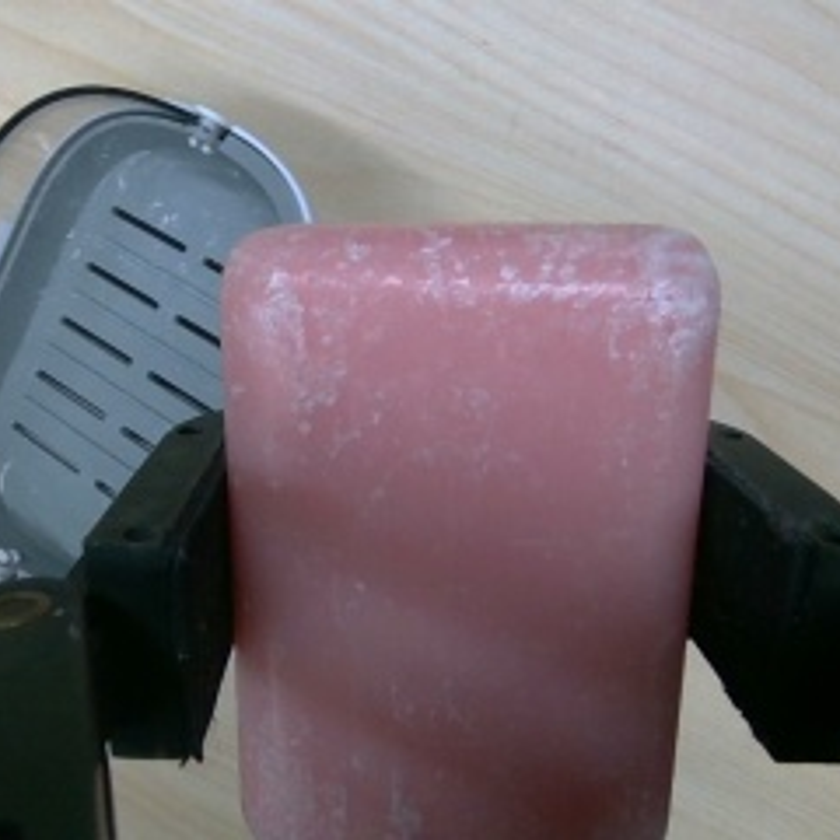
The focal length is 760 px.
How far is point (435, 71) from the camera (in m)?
0.218
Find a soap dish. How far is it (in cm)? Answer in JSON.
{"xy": [50, 365], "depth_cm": 20.7}
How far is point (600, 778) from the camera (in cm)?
8.1
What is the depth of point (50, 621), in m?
0.065
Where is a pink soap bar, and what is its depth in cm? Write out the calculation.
Location: (467, 365)
Endpoints: (236, 532), (694, 532)
Size in pixels = 694 - 236 = 458 px
Actual size ≈ 4.7 cm
Depth = focal length × actual size / size in pixels = 760 × 4.7 / 458 = 7.8 cm
